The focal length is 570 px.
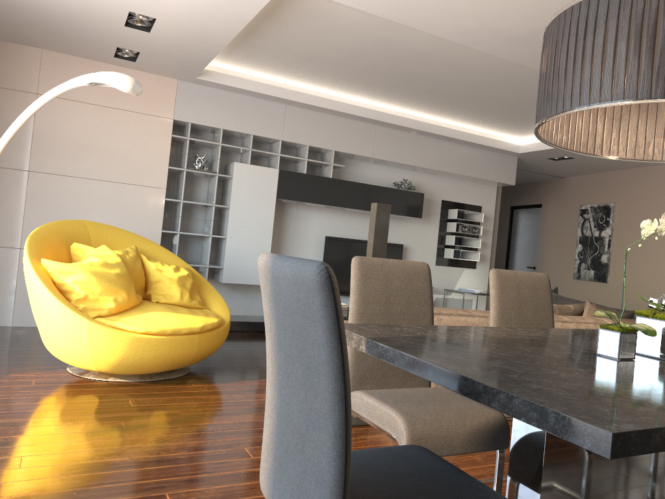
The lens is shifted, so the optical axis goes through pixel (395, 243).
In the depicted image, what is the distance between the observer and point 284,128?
6291 mm

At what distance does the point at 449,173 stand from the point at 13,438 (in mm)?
5770

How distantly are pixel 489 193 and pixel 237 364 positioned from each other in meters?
4.91

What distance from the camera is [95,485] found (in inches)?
85.4

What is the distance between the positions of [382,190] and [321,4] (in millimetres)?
3101

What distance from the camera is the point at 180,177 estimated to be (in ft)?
19.4

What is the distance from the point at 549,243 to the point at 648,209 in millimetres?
2166

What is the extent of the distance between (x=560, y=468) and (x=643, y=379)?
332 millimetres

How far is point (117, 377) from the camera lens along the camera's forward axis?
145 inches

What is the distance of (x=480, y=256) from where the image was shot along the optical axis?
824 cm

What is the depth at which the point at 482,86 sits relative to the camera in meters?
5.58

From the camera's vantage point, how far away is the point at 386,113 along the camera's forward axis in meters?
6.68

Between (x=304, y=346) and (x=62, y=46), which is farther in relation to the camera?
(x=62, y=46)

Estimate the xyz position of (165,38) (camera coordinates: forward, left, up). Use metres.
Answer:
(4.53, 1.82, 1.63)

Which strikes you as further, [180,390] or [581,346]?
[180,390]

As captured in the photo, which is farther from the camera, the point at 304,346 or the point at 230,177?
the point at 230,177

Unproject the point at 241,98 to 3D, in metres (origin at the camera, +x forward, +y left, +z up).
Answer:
(6.04, 1.63, 1.54)

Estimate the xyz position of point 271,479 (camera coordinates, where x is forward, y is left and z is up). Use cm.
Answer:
(120, 26, -50)

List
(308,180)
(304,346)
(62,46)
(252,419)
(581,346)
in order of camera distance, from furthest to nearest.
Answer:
(308,180) → (62,46) → (252,419) → (581,346) → (304,346)

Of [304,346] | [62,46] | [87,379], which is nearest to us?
[304,346]

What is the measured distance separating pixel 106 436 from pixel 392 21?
3.26 metres

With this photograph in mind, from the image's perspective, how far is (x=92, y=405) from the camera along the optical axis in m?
3.12

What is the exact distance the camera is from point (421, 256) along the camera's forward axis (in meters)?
7.72
